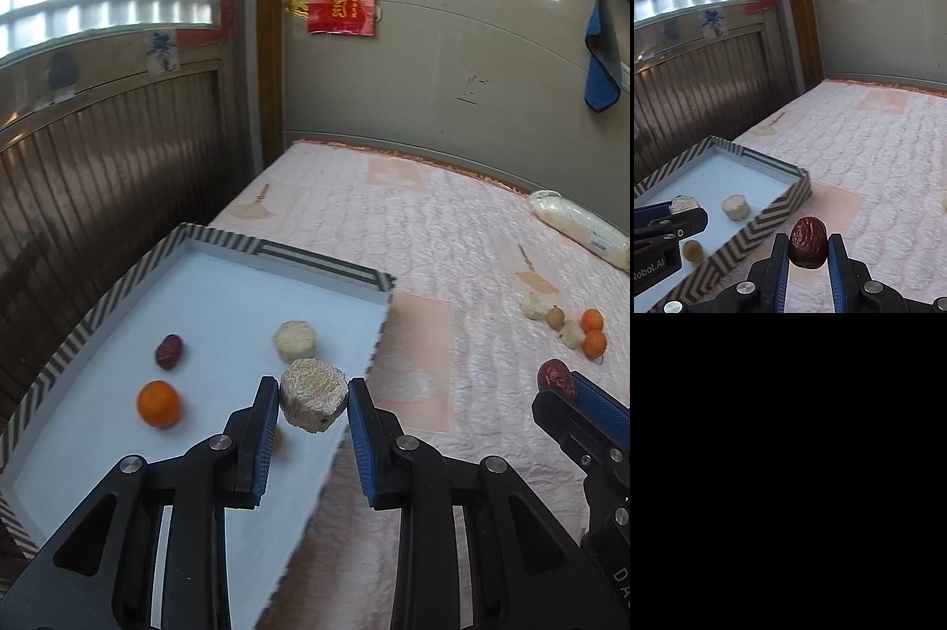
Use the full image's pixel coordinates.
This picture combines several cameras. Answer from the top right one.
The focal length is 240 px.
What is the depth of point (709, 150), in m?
0.403
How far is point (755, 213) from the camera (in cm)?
28.2
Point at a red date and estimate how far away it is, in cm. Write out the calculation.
Position in the image: (808, 242)
Opposite edges: (788, 242), (827, 242)
Apparent span = 827 - 788 = 39 px
True span ~ 1.9 cm
Distance = focal length * true span / apparent span = 240 * 1.9 / 39 = 11.7 cm
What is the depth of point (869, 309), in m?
0.070
